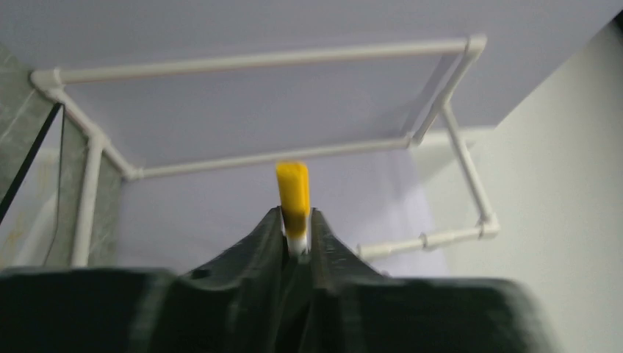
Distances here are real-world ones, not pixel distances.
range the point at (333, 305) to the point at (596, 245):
134.0 centimetres
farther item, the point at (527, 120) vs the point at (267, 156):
the point at (527, 120)
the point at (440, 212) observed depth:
99.0 centimetres
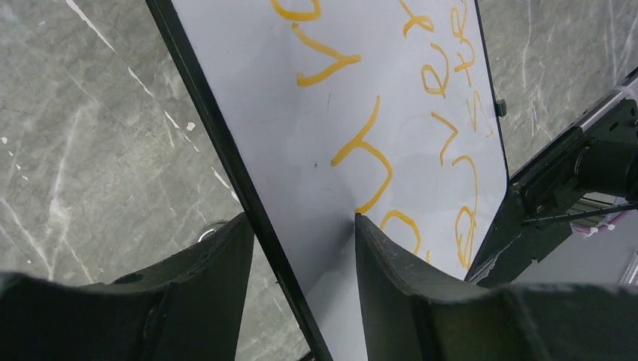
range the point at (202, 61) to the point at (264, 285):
26.0 centimetres
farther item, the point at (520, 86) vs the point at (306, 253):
the point at (520, 86)
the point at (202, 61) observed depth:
10.0 centimetres
